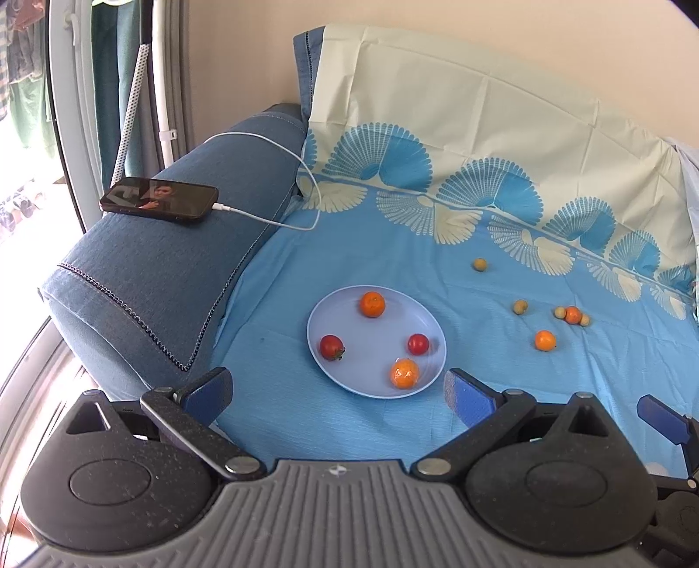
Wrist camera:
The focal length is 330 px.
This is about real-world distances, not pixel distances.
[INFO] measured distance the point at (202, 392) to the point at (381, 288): 417 mm
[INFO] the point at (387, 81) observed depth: 620 mm
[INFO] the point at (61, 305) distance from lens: 234 mm
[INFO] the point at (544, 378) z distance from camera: 434 mm
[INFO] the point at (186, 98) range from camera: 841 mm
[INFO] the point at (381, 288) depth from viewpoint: 505 mm
